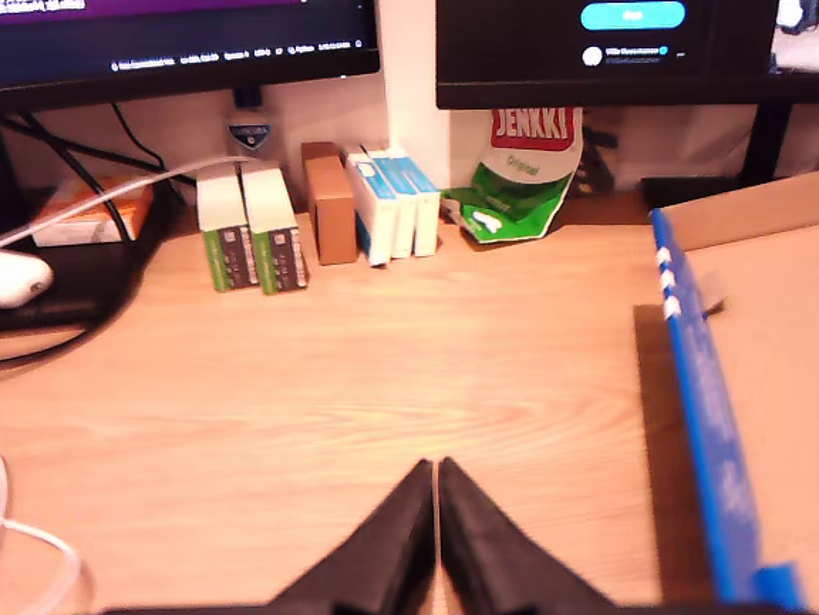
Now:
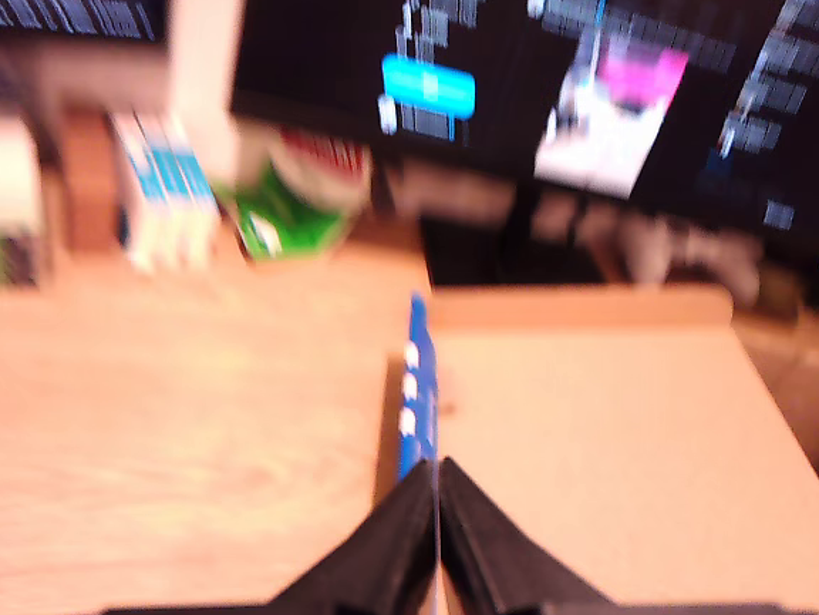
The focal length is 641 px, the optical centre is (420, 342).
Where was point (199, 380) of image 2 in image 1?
[445, 341]
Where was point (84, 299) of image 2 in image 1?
[338, 292]
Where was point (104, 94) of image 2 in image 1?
[336, 139]
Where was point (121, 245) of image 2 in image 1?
[363, 250]
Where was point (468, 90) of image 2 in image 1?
[678, 15]
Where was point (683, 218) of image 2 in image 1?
out of view
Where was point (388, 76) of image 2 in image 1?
[589, 24]
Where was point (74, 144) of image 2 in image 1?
[313, 171]
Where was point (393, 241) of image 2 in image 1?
[616, 210]
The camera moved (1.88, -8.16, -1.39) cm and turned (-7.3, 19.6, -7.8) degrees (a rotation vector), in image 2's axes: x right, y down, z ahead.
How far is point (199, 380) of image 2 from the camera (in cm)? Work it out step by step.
Same point in image 1: (445, 341)
Lens distortion: small
Corrected for the turn = (445, 341) rotated by (7.3, -19.6, 7.8) degrees = (225, 244)
Shift in y = 244 - 380 = -136 px
Pixels from centre = 244 - 342 = -98 px
Depth = (focal length * move down - pixels from centre * move ahead) / shift = (641 * (-8.16) - (-98) * (-1.39)) / (-136) = (-5230.56 - 136.22) / (-136) = -5366.78 / (-136) = 39.5 cm
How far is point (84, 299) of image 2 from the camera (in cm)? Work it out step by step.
Same point in image 1: (338, 292)
Lens distortion: small
Corrected for the turn = (338, 292) rotated by (7.3, -19.6, 7.8) degrees = (106, 169)
Shift in y = 169 - 299 = -130 px
Pixels from centre = 169 - 342 = -173 px
Depth = (focal length * move down - pixels from centre * move ahead) / shift = (641 * (-8.16) - (-173) * (-1.39)) / (-130) = (-5230.56 - 240.47) / (-130) = -5471.03 / (-130) = 42.1 cm
